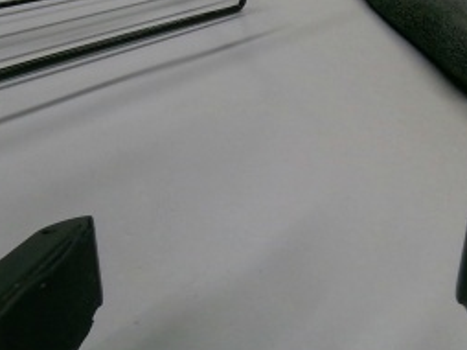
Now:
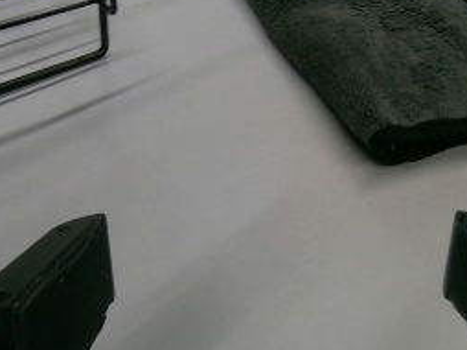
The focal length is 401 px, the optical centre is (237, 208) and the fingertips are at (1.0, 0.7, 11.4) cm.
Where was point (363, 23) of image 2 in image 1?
out of view
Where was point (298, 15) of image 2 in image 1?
out of view
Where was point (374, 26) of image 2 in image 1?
out of view
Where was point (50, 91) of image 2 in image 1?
[202, 32]
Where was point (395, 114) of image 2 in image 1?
out of view
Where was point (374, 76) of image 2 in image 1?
out of view
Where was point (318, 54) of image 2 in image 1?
[423, 11]
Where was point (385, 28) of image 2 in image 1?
out of view
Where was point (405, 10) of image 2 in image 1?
out of view
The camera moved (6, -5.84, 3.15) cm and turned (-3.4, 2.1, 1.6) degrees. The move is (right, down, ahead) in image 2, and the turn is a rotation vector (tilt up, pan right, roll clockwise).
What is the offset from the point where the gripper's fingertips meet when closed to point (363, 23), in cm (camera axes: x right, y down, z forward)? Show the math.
Same point in image 1: out of view, so can't triangulate
Estimated depth ≈ 23.6 cm
Right of the camera = (x − centre x) × depth / focal length = (363 − 237) × 23.6 / 401 = 7.4 cm
Down from the camera = (y − centre y) × depth / focal length = (23 − 208) × 23.6 / 401 = -10.9 cm
From the fingertips = (right, down, depth) − fingertips = (7.4, -10.9, 23.6) − (1.0, 0.7, 11.4) = (6.4, -11.6, 12.2) cm
Between the fingers? no
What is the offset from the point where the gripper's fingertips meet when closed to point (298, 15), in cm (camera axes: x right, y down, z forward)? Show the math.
Same point in image 1: out of view, so can't triangulate
Estimated depth ≈ 23.6 cm
Right of the camera = (x − centre x) × depth / focal length = (298 − 237) × 23.6 / 401 = 3.6 cm
Down from the camera = (y − centre y) × depth / focal length = (15 − 208) × 23.6 / 401 = -11.4 cm
From the fingertips = (right, down, depth) − fingertips = (3.6, -11.4, 23.6) − (1.0, 0.7, 11.4) = (2.6, -12.1, 12.2) cm
Between the fingers? no
